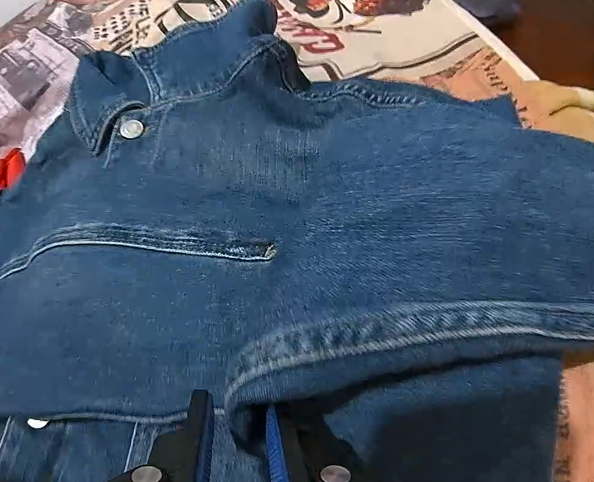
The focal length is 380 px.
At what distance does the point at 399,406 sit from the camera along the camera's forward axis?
10.1 cm

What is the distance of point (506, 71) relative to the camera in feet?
0.775

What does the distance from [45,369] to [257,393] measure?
5.57 inches

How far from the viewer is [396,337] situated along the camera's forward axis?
98 millimetres

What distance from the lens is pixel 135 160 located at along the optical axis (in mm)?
235

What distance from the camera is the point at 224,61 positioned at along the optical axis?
0.249 meters

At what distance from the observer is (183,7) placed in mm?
397

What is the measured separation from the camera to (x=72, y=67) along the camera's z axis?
465 mm

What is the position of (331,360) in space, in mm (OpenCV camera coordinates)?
(10, 32, 98)

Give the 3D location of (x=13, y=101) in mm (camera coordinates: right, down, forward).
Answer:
(-416, -243, 437)

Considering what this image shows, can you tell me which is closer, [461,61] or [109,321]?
[109,321]

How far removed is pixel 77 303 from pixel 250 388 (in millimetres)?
127

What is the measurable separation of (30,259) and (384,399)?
8.75 inches

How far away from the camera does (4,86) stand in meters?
0.440

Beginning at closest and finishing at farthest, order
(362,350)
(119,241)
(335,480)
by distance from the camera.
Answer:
1. (335,480)
2. (362,350)
3. (119,241)

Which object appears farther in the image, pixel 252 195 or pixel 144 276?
pixel 252 195

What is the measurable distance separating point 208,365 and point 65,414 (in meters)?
0.084
